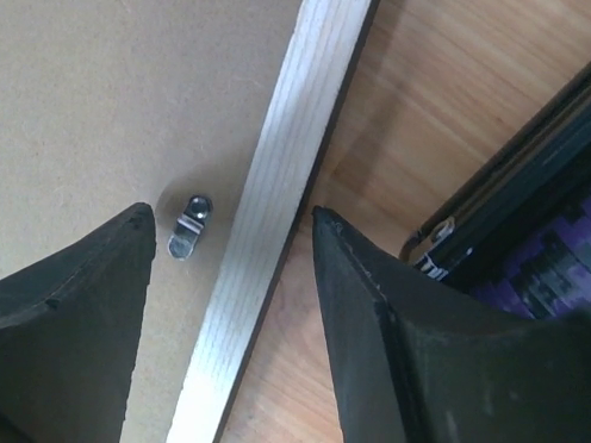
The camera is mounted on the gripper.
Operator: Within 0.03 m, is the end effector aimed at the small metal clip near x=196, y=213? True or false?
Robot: True.
